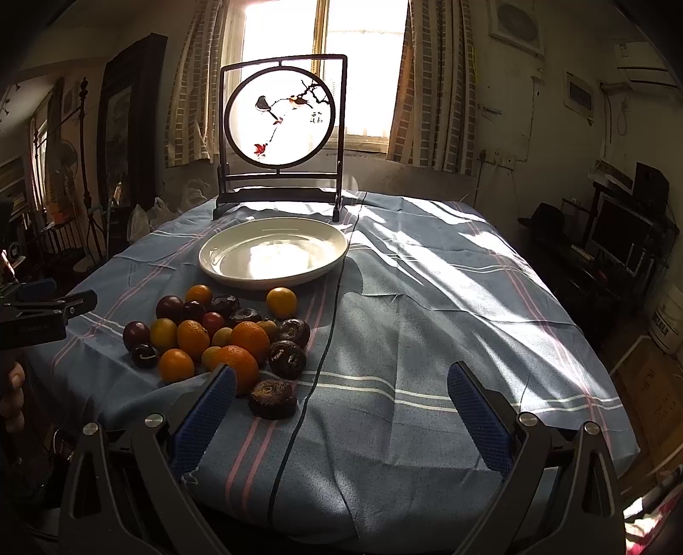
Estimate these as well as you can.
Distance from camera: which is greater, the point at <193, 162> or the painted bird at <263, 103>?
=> point at <193, 162>
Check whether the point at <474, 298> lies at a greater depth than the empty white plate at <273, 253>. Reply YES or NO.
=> NO
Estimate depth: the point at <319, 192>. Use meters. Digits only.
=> 0.688
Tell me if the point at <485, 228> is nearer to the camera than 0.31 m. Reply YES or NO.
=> NO
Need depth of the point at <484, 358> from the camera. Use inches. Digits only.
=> 10.6
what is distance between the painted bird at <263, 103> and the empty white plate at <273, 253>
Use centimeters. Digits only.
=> 45.0
